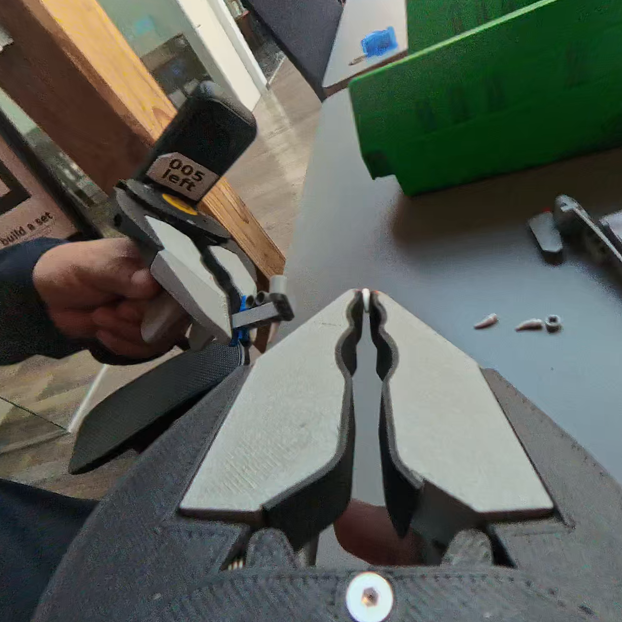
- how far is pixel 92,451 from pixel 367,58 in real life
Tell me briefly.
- Close to 0.706 m.
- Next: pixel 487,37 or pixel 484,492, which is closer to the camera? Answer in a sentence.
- It looks like pixel 484,492 is nearer.
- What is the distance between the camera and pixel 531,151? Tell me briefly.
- Maybe 0.266 m.
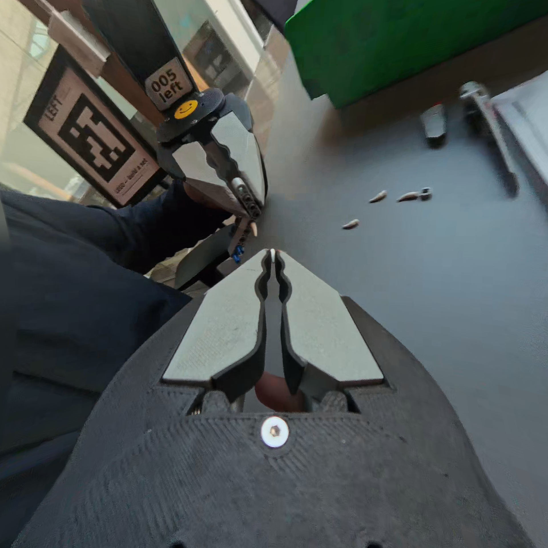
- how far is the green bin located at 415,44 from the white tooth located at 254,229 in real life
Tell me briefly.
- Close to 0.225 m.
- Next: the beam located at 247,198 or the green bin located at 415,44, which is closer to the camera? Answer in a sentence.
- It looks like the beam is nearer.
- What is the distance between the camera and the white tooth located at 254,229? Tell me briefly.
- Maybe 0.173 m.
